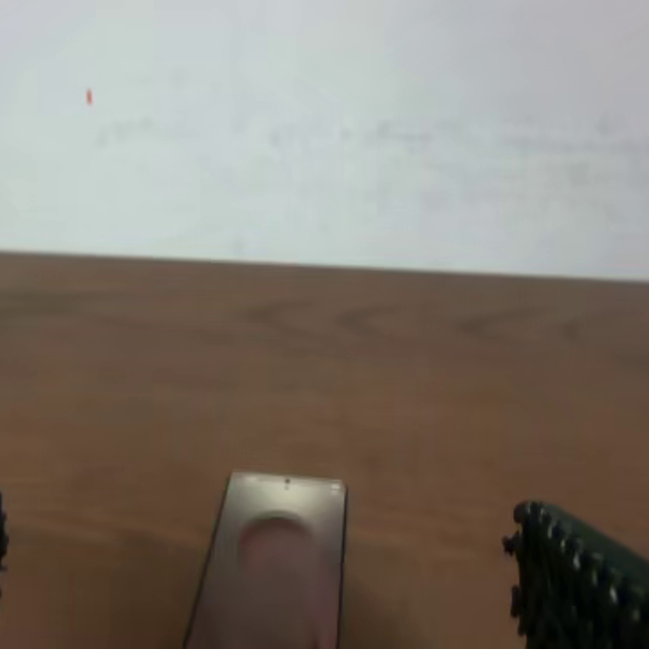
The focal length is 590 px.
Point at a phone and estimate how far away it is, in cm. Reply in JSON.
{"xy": [265, 606], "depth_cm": 30.5}
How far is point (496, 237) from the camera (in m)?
0.61
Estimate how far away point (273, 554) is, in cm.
33.1
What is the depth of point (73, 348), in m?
0.50
